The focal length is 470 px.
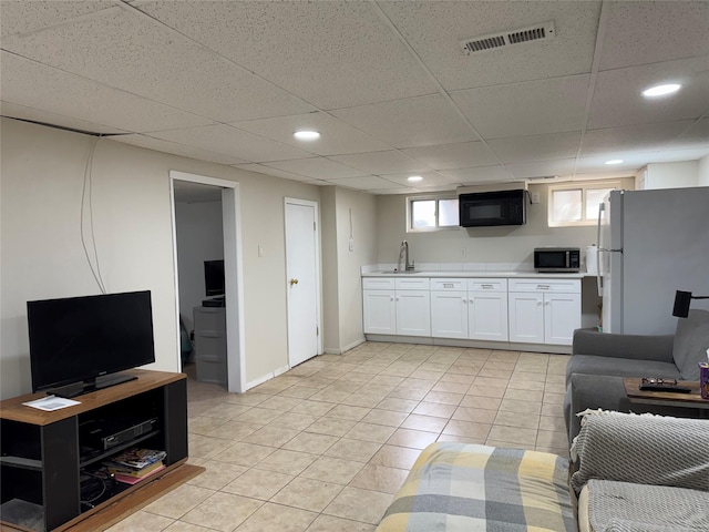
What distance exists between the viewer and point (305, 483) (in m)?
2.85

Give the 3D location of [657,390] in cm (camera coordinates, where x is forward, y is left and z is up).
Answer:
(233, -149, -61)

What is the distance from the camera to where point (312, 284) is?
5.91m

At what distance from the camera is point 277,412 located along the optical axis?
406 cm

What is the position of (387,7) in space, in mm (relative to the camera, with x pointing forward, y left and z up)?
(1530, -106, 836)

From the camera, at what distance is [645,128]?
3312mm

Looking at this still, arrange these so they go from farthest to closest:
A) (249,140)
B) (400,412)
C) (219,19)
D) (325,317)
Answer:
(325,317) → (400,412) → (249,140) → (219,19)

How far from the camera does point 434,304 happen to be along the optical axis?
6.43 metres

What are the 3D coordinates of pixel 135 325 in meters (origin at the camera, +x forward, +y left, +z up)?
(3.01, 1.39, -0.38)

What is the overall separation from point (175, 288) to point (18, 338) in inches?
47.7

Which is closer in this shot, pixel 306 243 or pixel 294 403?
pixel 294 403

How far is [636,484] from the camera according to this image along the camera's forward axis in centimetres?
182

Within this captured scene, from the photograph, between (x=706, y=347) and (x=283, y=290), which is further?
(x=283, y=290)

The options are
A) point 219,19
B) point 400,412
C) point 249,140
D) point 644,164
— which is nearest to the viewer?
point 219,19

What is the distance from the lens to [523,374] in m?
5.07

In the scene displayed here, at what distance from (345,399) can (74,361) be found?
2.39 m

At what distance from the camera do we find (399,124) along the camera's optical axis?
3031 millimetres

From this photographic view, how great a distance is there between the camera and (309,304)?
5.83m

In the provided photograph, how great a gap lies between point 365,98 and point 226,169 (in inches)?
90.6

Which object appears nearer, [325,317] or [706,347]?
[706,347]

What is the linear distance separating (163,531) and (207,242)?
446 cm

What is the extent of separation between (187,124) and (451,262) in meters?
4.87

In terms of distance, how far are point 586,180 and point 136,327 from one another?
5.67 meters
